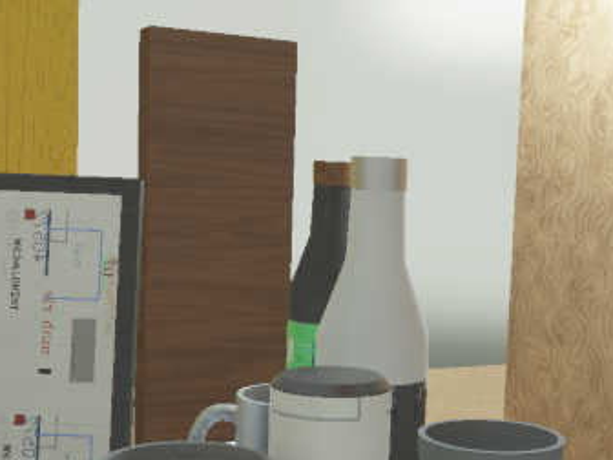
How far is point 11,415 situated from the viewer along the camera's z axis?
537mm

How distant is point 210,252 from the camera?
2468 millimetres

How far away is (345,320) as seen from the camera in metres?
0.558

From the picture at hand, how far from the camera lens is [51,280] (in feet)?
1.782

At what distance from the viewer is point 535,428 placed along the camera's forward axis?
491mm

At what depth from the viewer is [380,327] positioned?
0.553m

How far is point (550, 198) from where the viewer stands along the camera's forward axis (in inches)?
38.32

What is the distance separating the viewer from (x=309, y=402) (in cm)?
45.0

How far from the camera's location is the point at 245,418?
0.618 meters
